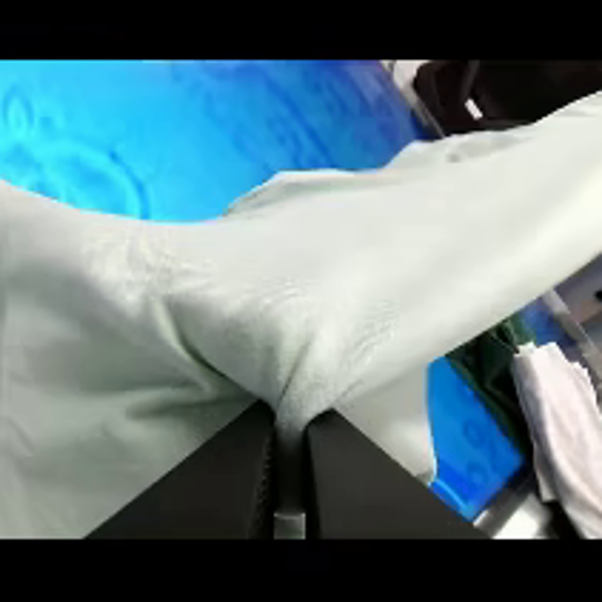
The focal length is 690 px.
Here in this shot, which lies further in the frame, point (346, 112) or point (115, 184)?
point (346, 112)

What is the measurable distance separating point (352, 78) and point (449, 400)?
58.8 centimetres

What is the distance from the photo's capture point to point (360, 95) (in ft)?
3.836

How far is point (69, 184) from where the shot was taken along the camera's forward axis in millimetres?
739

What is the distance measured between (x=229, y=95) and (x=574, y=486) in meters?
0.706

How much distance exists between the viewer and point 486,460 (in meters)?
0.914

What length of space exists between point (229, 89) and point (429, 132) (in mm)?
424

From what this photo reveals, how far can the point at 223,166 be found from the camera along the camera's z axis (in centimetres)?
89.1

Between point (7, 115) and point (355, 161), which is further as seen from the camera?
point (355, 161)

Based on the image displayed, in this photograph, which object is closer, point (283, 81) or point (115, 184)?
point (115, 184)

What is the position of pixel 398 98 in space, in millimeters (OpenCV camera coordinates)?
(173, -363, 1234)

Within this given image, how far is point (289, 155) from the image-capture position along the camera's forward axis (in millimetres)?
982

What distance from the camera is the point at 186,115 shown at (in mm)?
900

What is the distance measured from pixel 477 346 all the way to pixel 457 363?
0.037m

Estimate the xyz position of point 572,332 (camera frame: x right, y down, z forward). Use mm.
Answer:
(439, 51, 1119)

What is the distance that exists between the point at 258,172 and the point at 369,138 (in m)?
0.275

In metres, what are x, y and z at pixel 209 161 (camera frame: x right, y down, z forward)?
(-0.117, -0.180, 0.881)

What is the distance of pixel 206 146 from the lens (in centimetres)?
89.3

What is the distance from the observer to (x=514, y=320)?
979 mm

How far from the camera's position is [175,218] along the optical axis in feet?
2.620

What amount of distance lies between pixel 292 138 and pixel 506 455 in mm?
540
